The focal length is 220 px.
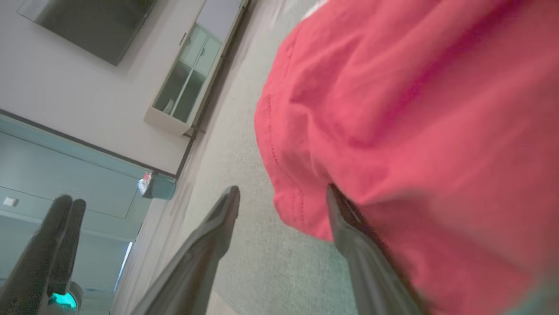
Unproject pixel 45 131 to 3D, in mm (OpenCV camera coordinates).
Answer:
(-1895, -344, 1642)

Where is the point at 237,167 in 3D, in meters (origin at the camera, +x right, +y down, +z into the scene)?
(-0.053, -0.009, 0.267)

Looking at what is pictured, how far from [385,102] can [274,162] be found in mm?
60

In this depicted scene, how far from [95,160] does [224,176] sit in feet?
7.24

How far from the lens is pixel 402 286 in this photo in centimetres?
5.8

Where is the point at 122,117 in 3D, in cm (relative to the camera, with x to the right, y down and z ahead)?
(-144.5, -52.2, 193.2)

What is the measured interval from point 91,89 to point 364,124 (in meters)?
2.50

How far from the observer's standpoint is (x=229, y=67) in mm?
2329

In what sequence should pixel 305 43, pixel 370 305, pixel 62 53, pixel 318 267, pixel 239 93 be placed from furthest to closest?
pixel 62 53
pixel 239 93
pixel 318 267
pixel 305 43
pixel 370 305

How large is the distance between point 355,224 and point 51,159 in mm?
2571

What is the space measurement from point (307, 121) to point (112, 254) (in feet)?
8.98

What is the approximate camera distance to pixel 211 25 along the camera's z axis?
213.5 cm

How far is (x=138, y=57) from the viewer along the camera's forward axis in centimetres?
202.8

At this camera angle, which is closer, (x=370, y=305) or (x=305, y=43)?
(x=370, y=305)

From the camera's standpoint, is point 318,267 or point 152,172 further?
point 152,172

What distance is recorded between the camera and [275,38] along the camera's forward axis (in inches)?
12.92

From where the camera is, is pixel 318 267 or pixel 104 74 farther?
pixel 104 74

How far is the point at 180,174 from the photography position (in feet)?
7.25

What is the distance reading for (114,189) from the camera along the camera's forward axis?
2019mm

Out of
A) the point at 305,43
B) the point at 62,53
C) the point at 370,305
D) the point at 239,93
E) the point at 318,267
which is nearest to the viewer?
the point at 370,305

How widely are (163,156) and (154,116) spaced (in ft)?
1.34

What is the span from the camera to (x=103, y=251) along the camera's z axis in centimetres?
204.2

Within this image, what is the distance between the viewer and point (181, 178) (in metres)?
2.12
